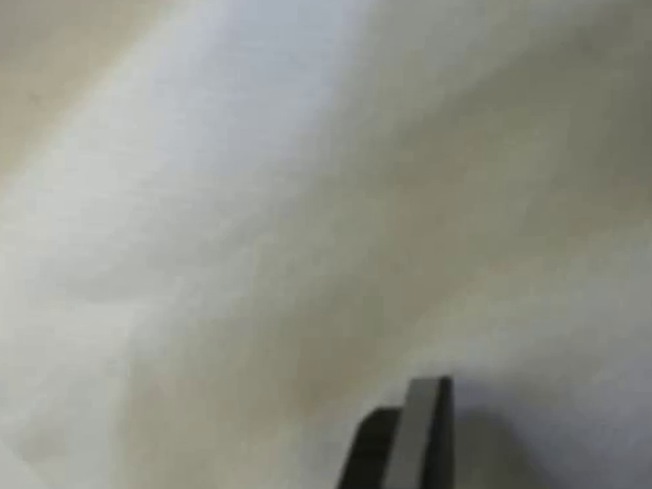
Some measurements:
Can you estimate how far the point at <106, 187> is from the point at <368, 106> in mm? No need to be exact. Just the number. 46
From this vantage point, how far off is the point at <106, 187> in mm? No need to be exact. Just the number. 171
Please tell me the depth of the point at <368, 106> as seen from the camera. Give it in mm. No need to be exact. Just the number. 156
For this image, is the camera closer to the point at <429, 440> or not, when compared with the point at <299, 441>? yes
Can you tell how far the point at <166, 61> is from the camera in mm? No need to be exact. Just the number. 167
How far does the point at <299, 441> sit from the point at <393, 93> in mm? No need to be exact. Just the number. 63
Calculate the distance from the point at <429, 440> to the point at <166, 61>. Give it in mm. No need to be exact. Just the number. 76
